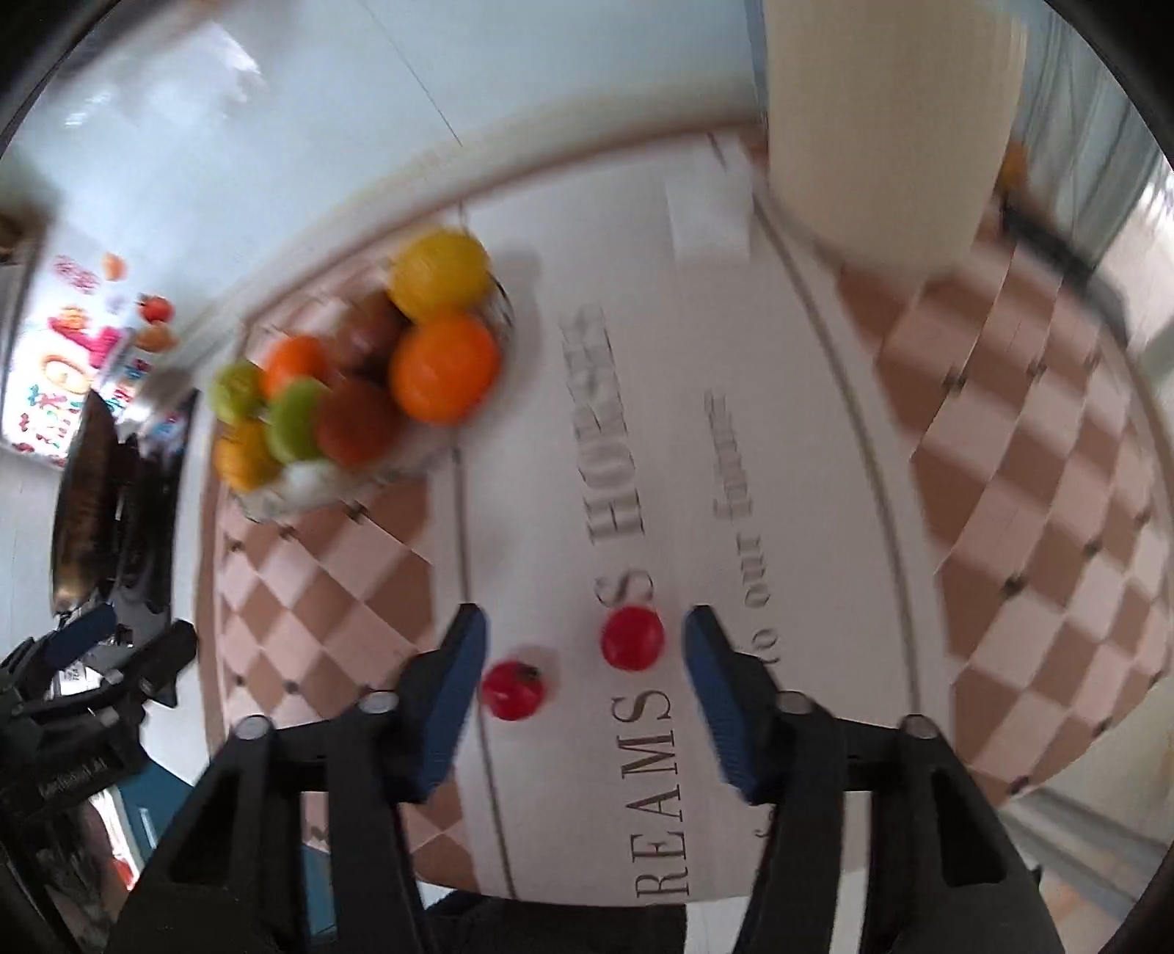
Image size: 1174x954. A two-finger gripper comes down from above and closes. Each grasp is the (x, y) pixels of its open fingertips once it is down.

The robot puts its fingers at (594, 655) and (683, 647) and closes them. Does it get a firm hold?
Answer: Yes

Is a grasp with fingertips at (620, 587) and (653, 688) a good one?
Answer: Yes

